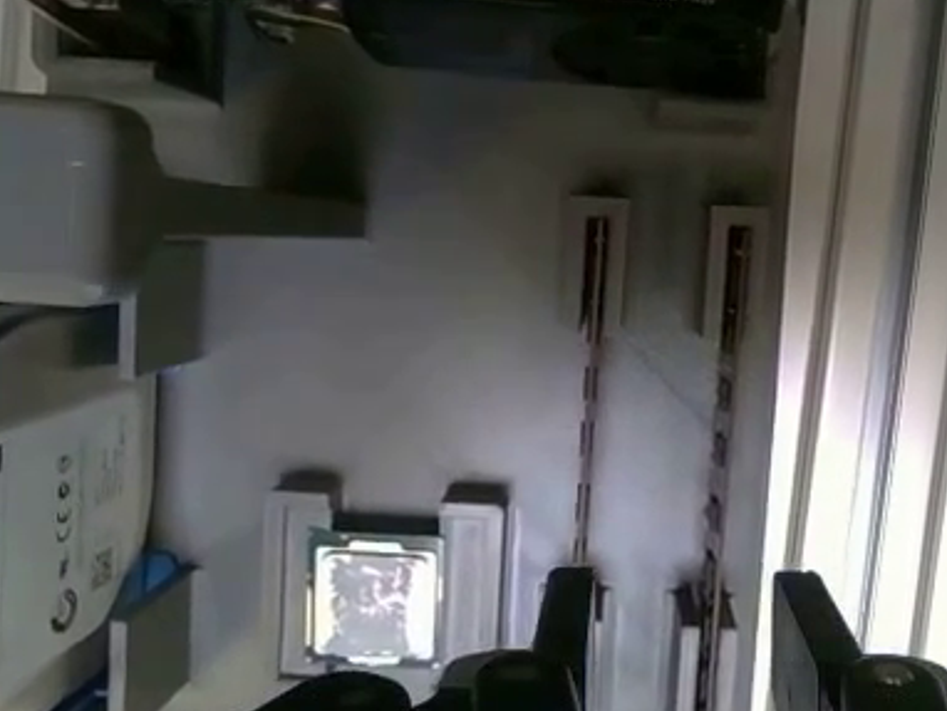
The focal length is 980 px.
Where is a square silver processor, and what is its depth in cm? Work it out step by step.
Pixel: (373, 583)
Opposite edges: (308, 599), (440, 599)
Span in pixels = 440 - 308 = 132 px
Actual span: about 3.6 cm
Depth = focal length * actual span / span in pixels = 980 * 3.6 / 132 = 26.7 cm
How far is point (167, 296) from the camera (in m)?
0.25
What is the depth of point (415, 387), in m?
0.27
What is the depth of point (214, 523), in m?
0.27
